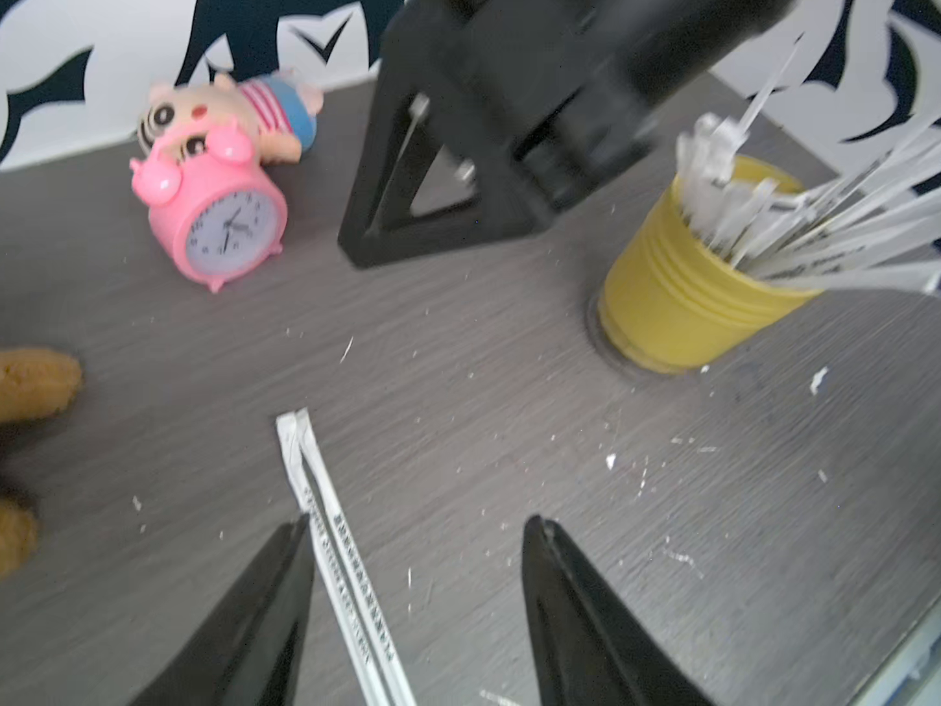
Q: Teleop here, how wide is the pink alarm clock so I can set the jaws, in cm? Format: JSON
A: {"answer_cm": 9.7}
